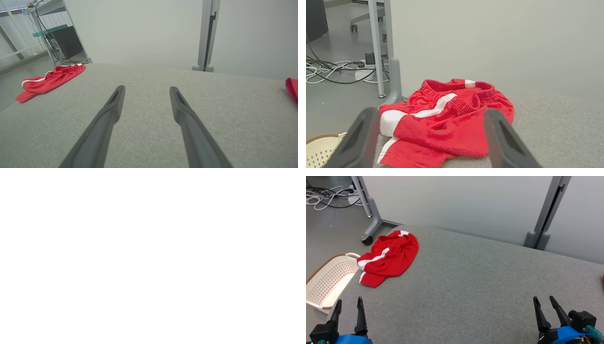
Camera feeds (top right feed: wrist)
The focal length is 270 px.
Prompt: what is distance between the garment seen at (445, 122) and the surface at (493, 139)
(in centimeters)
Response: 30

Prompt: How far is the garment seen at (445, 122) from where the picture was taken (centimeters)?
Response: 38

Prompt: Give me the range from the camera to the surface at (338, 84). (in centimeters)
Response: 139

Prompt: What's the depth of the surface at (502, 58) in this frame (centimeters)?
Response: 87

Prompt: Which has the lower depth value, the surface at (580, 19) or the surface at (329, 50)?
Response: surface at (580, 19)

